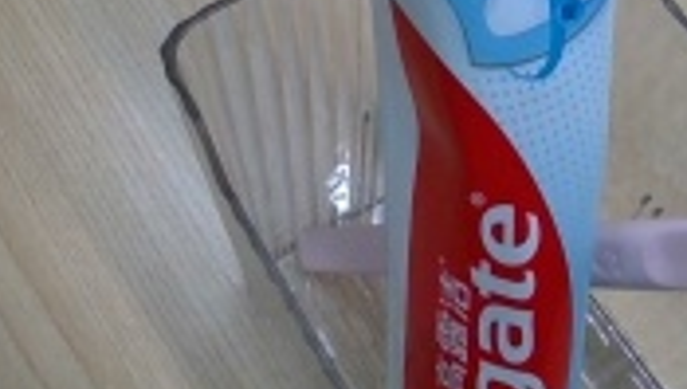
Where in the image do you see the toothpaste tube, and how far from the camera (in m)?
(484, 139), 0.129 m

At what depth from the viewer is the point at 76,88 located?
257 millimetres

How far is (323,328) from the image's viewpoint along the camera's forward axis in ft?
0.744

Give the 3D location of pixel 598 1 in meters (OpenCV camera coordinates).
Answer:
(0.038, -0.029, 0.128)

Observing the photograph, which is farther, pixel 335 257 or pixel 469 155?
pixel 335 257

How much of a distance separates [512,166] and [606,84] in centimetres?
2.0

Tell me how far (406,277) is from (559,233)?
0.102ft

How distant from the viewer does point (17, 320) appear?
0.226 meters

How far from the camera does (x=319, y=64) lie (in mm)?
171

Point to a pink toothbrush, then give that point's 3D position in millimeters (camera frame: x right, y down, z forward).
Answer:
(673, 253), at (55, 10, 148)

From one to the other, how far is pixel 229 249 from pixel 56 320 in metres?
0.050

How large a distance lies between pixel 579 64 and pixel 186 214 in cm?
13.9

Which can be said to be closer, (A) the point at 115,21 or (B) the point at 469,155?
(B) the point at 469,155

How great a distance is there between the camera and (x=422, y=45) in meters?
0.130

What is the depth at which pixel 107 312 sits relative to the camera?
0.228 metres

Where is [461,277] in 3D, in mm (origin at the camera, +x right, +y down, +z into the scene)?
(19, 13, 141)

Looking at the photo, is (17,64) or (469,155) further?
(17,64)

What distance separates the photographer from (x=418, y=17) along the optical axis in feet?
0.419

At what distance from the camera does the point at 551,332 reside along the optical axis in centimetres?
14.4

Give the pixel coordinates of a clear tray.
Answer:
(241,159)
